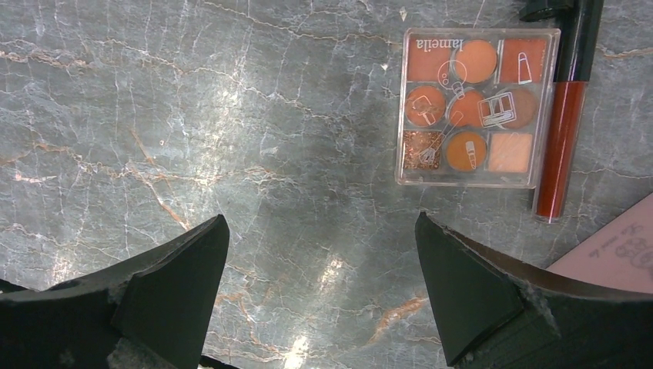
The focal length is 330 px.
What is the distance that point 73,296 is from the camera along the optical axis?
6.0 centimetres

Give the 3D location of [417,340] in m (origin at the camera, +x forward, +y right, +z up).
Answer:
(0.190, 0.053, -0.089)

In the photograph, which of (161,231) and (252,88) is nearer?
(252,88)

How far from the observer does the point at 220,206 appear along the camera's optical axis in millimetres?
180

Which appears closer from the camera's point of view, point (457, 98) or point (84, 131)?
point (457, 98)

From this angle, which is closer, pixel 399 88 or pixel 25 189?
pixel 399 88

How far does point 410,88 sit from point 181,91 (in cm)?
11.3

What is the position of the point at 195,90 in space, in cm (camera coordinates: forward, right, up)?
(16.7, -6.5, 4.8)

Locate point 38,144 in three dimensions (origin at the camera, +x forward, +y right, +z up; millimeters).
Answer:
(180, -156, 22)

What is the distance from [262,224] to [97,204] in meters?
0.09

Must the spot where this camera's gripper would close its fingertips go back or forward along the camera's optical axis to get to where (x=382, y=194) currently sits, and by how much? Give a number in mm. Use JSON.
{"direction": "forward", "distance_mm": 23}

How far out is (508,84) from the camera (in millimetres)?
148

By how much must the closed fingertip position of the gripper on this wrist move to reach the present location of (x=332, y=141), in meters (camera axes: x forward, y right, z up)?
(0.018, 0.005, 0.039)

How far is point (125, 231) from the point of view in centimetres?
18.7

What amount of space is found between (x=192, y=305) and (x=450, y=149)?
0.415 feet

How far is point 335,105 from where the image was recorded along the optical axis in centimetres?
16.4

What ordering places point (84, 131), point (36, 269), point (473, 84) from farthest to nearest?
point (36, 269) > point (84, 131) > point (473, 84)

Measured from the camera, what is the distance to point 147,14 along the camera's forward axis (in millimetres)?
161

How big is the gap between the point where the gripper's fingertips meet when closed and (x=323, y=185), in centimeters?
2.9

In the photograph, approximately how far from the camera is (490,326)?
0.273ft

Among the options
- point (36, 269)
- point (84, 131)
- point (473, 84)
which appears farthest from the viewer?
point (36, 269)

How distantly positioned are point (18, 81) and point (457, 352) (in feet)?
0.78

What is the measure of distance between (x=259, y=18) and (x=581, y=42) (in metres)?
0.14

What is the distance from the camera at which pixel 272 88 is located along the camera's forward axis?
164mm

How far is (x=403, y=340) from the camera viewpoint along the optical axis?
19.0 centimetres

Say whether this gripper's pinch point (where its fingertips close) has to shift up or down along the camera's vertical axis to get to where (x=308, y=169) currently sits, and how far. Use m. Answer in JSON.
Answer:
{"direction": "up", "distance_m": 0.025}

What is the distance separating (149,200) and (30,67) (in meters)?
0.09
